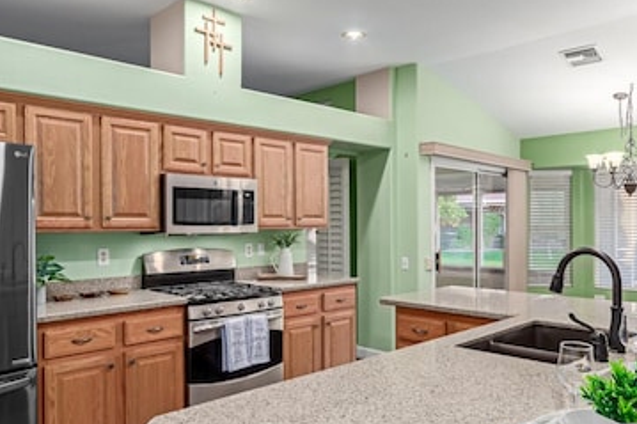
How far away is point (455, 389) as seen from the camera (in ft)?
5.01

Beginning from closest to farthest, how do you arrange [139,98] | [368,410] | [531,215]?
[368,410] < [139,98] < [531,215]

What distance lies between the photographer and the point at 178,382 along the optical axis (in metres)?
3.20

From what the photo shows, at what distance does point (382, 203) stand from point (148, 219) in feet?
7.93

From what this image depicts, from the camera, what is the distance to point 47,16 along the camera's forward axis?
367 cm

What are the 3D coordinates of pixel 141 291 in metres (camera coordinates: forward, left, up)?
(3.57, 1.20, -0.54)

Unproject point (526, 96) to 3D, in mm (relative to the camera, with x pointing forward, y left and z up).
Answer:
(5466, -2105, 1163)

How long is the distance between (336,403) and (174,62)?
9.30 ft

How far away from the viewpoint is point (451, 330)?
291cm

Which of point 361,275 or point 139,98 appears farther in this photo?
point 361,275

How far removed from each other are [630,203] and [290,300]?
4.18 metres

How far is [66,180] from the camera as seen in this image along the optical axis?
3.06m

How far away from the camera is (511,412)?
1342 millimetres

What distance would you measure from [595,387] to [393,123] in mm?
4235

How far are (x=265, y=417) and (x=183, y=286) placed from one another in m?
2.68

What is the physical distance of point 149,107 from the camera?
3379 millimetres

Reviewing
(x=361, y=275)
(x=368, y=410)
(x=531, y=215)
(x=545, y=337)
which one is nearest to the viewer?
(x=368, y=410)

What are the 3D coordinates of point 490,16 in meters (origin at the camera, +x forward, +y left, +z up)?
(3.82, -1.22, 1.37)

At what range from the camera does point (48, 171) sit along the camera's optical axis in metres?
2.99

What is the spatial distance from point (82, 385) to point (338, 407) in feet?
6.44

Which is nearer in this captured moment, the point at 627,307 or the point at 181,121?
the point at 627,307

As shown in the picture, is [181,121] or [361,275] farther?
[361,275]

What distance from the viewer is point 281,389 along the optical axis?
154 centimetres
